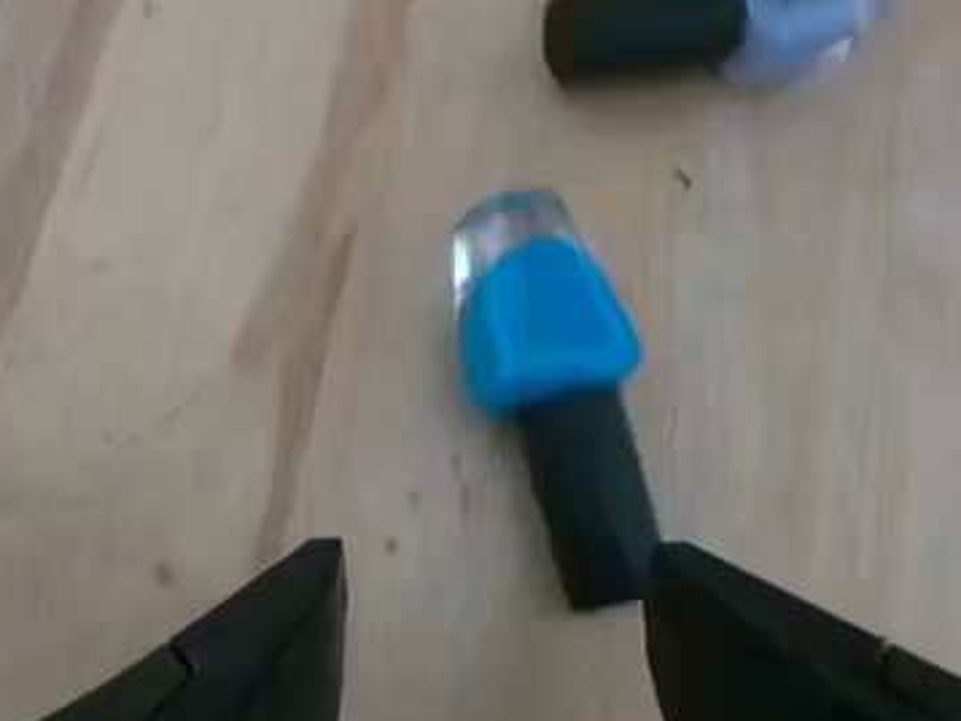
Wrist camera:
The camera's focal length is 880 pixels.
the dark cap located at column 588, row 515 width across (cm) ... 1.5
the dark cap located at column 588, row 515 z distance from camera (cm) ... 12.3
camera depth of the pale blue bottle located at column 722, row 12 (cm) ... 14.6
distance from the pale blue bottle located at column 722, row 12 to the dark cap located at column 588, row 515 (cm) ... 9.0
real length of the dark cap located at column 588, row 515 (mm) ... 31
